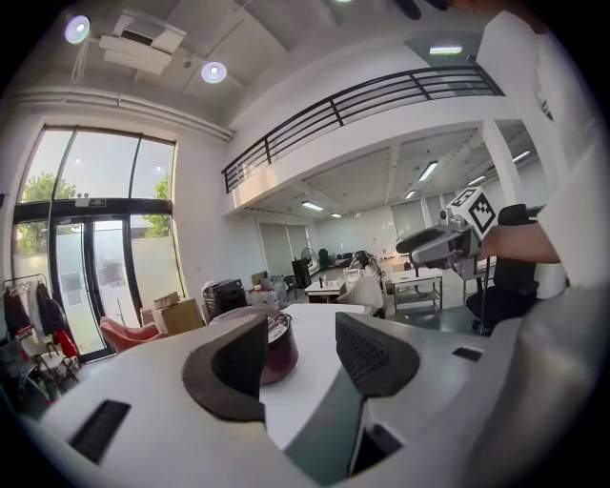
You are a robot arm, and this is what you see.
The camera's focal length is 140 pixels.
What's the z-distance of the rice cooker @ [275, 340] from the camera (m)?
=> About 0.366 metres from the camera.
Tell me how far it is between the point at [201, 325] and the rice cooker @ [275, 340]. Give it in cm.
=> I get 211.6 centimetres.
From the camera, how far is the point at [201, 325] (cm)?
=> The camera is 169.5 centimetres from the point at [201, 325].
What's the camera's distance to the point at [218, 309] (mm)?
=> Depth: 2080 millimetres.
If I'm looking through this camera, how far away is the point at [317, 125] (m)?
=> Maybe 2.187 metres.
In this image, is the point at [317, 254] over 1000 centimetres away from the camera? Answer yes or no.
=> No.
